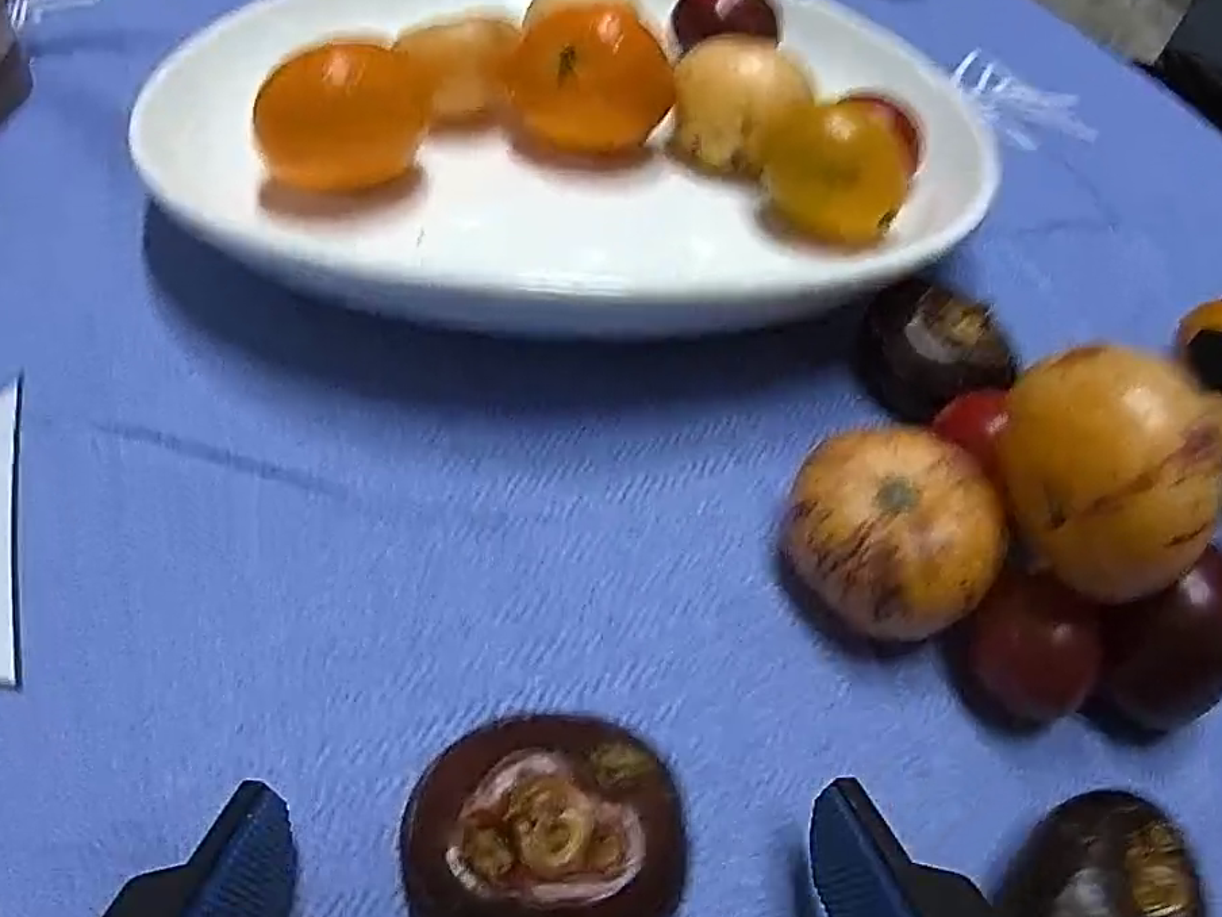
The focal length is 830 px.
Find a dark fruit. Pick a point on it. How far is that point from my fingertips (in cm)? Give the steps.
Where the fingertips would meet: at (549, 789), depth ≈ 13.1 cm
Dark fruit: at (545, 833), depth ≈ 10.8 cm
Ahead = object depth - fingertip depth = 10.8 - 13.1 = -2.3 cm
Right of the fingertips ≈ -0.1 cm
Down from the fingertips ≈ 0.0 cm
Straight-line distance = √(ahead² + right² + down²) = √((-2.3)² + (-0.1)² + 0.0²) = 2.3 cm
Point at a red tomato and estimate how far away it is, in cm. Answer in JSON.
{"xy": [972, 418], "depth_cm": 14.8}
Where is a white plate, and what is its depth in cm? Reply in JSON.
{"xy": [499, 241], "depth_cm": 19.7}
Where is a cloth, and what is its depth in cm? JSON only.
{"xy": [116, 528], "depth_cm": 15.8}
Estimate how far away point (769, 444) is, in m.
0.172
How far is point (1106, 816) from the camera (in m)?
0.110
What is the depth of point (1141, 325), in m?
0.211
